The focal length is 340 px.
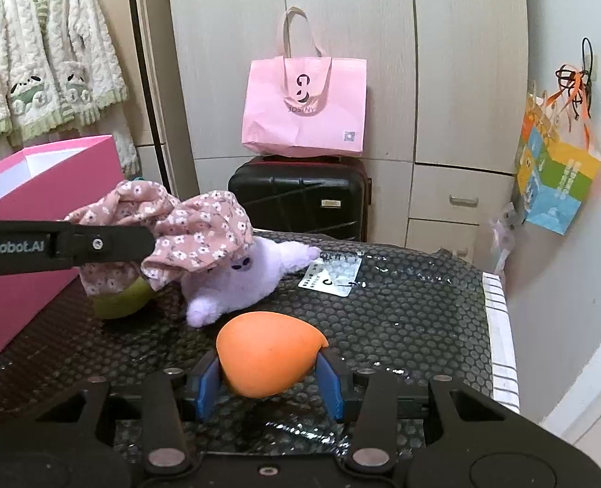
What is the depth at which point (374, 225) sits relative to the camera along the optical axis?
43.66 inches

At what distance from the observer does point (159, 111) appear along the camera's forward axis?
1134mm

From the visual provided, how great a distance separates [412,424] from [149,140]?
4.326 feet

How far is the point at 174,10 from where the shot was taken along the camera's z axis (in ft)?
2.724

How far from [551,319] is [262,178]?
790mm

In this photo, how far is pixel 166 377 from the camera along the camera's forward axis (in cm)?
9.1

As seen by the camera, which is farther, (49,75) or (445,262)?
(49,75)

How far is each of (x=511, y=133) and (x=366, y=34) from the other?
1.648 feet

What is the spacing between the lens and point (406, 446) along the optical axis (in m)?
0.142

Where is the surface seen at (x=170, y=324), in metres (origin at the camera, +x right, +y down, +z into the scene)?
(-0.091, 0.056, 0.229)

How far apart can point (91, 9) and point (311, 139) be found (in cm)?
89.1

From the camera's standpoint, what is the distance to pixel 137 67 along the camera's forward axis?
1029 mm

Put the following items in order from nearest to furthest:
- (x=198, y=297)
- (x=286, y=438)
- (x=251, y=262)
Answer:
(x=286, y=438)
(x=198, y=297)
(x=251, y=262)

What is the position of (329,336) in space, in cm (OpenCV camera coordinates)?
(1.9, 5.8, 21.5)

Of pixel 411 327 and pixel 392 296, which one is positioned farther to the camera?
pixel 392 296

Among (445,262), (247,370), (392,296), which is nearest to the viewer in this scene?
(247,370)

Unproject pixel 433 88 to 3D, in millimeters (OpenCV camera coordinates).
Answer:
(377, -441, 853)

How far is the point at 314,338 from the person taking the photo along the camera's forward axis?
131mm

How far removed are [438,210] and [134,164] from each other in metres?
1.113

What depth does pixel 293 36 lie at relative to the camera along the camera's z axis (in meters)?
0.840

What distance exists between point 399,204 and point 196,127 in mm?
679

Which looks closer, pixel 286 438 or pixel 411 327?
pixel 286 438

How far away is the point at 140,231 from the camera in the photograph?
170mm
